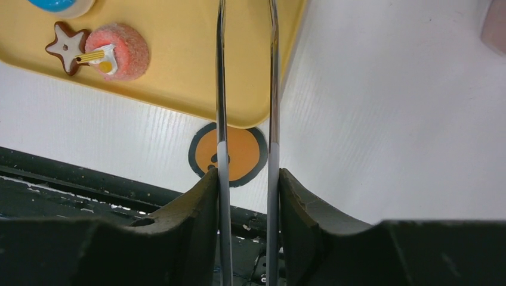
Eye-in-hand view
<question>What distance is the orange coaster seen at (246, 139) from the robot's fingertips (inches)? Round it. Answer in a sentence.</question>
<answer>The separation between the fingertips and the orange coaster seen at (246, 139) measures 6 inches.</answer>
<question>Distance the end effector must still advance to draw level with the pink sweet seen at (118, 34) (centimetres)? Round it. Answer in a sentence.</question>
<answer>Counting only the direction the gripper points, the pink sweet seen at (118, 34) is ahead of the jaw tips by 15 centimetres.</answer>
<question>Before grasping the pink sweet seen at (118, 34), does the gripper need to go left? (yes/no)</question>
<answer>Yes</answer>
